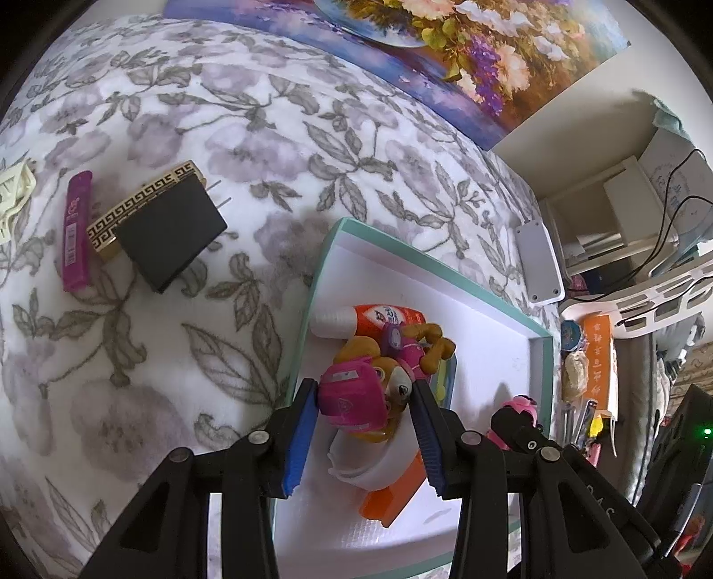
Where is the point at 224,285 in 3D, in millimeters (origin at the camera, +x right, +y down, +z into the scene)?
(-78, -16, 142)

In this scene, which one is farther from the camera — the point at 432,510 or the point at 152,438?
the point at 432,510

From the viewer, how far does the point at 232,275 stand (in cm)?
14.6

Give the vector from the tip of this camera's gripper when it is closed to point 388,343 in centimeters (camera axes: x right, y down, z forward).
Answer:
(1.4, -2.0, 0.2)

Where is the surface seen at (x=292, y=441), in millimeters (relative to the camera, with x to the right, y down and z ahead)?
(-21, 39, 75)

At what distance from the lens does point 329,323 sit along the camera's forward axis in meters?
0.152

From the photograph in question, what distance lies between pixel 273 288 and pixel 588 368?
1.769 feet

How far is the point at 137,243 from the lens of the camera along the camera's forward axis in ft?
0.297

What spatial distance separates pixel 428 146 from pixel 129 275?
0.318 metres

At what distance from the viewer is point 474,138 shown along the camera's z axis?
1.151 feet

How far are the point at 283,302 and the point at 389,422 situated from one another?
9.3cm

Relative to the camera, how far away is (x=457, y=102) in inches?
11.79

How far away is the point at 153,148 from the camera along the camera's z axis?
125 mm

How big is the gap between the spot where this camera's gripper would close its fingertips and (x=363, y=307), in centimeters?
5.0

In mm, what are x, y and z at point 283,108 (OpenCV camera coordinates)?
(-69, -183, 186)

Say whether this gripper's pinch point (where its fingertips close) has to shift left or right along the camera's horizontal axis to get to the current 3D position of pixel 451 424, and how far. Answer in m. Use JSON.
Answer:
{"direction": "right", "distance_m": 0.030}

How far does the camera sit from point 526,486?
6.0cm

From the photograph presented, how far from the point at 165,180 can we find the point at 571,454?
25.8 centimetres

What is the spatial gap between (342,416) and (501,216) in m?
0.356

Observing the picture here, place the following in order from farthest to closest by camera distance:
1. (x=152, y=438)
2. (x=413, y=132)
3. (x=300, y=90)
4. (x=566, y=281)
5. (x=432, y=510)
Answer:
(x=566, y=281) > (x=413, y=132) > (x=300, y=90) > (x=432, y=510) > (x=152, y=438)

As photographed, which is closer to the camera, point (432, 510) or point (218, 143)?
point (218, 143)

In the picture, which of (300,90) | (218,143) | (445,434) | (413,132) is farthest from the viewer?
(413,132)

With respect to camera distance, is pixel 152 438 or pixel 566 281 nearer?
pixel 152 438

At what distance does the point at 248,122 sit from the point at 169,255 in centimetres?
13.8

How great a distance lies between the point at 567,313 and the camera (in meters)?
0.393

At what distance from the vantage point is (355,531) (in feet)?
0.470

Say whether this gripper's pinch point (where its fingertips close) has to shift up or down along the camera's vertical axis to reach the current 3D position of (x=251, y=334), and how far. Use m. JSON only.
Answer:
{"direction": "up", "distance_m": 0.023}
